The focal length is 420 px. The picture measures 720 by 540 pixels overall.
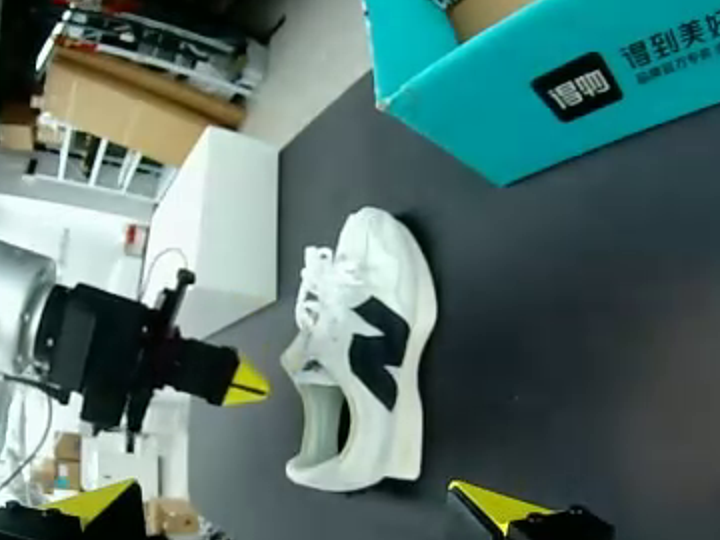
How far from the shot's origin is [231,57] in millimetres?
3263

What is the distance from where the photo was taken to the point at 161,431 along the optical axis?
333.8 centimetres

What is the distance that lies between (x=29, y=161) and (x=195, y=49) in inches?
110.20

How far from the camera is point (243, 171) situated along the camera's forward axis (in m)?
0.697

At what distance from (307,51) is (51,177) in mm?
3584

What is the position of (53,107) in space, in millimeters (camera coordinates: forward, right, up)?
(2789, -2551, 1567)

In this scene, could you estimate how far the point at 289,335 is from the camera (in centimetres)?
61.1

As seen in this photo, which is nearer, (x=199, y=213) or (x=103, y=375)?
(x=103, y=375)

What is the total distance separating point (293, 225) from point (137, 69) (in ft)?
10.252

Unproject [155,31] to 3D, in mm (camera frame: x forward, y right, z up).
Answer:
(2759, -1533, 2027)

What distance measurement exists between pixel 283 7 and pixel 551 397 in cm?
402.7

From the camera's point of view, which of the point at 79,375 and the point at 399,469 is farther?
the point at 399,469

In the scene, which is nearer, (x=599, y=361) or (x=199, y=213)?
(x=599, y=361)

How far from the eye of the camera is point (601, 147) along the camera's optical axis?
0.309 m

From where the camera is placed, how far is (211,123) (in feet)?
10.736

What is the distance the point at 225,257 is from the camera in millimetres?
619

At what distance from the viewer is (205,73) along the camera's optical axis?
10.242 feet

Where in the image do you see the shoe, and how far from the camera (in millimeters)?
[361,349], 370 millimeters
